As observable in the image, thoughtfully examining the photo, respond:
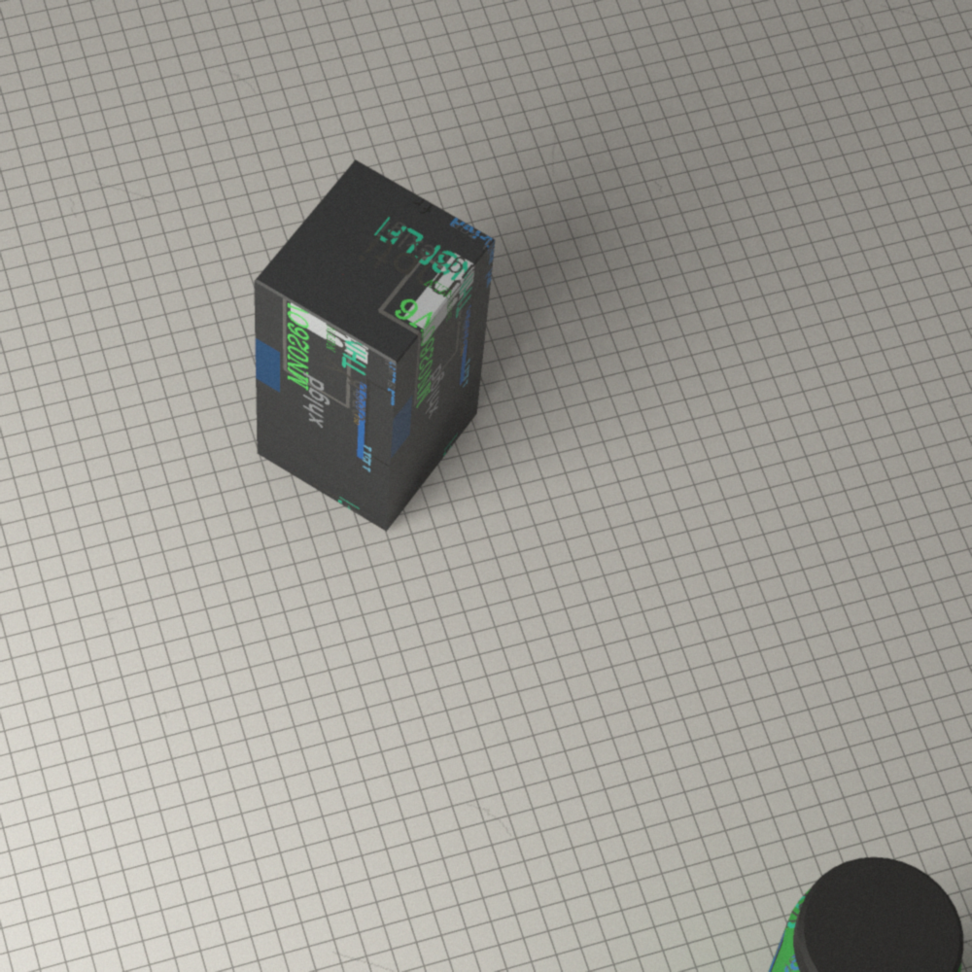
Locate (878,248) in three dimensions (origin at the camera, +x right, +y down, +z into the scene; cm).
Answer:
(17.3, -10.5, 136.9)

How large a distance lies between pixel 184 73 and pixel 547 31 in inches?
6.56

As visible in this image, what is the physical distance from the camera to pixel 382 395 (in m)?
1.194

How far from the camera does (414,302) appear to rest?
1.182 metres

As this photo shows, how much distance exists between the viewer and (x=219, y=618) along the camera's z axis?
126.3 cm

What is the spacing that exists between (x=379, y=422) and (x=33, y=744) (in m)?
0.189

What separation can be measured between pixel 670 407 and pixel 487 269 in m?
0.145

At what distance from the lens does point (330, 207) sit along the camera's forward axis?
1201 millimetres

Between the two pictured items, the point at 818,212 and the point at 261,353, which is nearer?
the point at 261,353

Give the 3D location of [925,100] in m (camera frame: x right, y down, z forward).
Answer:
(0.200, -0.175, 1.409)

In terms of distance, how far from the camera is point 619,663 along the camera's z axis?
49.73 inches

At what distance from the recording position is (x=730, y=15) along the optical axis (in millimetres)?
1427

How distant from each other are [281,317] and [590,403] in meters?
0.180

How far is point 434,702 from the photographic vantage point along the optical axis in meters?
1.250

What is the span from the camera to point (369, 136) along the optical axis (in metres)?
1.382

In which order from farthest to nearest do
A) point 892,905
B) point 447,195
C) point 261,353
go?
point 447,195
point 261,353
point 892,905

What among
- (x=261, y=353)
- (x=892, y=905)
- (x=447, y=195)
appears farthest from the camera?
(x=447, y=195)

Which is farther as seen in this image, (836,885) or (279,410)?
(279,410)

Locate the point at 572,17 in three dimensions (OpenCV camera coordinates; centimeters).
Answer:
(4.0, -21.4, 142.1)

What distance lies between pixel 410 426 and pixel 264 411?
69mm

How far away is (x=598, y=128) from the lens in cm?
139.1

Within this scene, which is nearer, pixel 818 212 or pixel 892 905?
pixel 892 905

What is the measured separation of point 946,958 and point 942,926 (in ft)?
0.040
